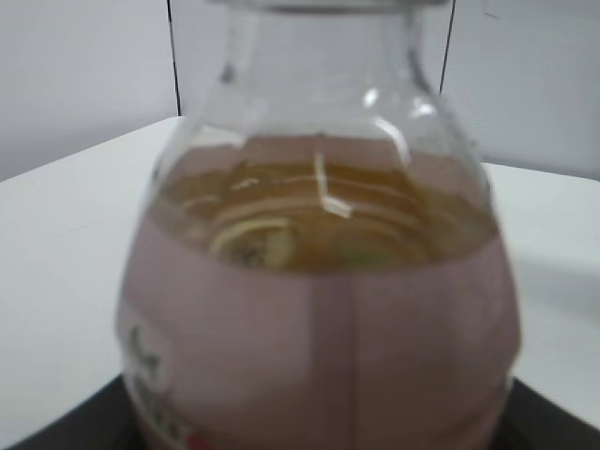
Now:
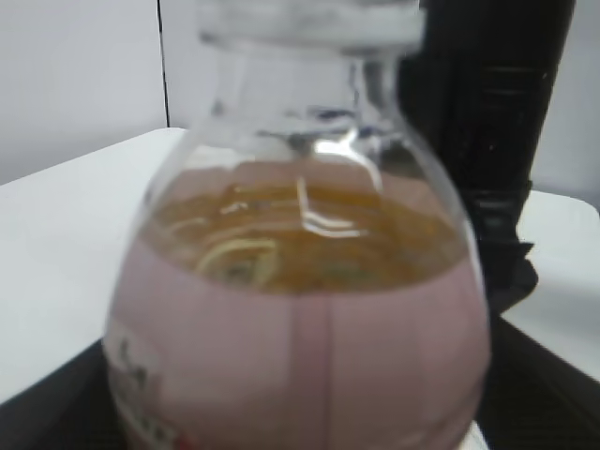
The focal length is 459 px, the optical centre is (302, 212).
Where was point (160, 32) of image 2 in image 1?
[170, 21]
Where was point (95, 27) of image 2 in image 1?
[103, 16]
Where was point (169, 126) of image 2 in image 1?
[179, 115]
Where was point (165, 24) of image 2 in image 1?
[175, 13]
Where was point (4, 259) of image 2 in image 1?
[17, 248]
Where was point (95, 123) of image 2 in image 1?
[105, 113]
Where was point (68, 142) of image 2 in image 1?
[79, 133]
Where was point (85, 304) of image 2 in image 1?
[98, 293]
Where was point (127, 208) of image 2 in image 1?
[138, 198]
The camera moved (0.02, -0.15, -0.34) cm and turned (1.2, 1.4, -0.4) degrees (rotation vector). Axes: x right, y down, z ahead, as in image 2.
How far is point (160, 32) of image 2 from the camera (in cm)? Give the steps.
Match in image 1: (170, 21)
Lens distortion: small
Without the rotation = (170, 21) rotated by (-1.2, -1.4, 0.4) degrees = (160, 30)
Parallax in y = 30 − 32 = -2 px, too small to triangulate
Estimated depth ≈ 55.0 cm
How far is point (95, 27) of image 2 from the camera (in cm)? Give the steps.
Match in image 1: (103, 16)
Lens distortion: small
Without the rotation = (103, 16) rotated by (-1.2, -1.4, 0.4) degrees = (93, 24)
Parallax in y = 24 − 27 = -3 px, too small to triangulate
Estimated depth ≈ 47.3 cm
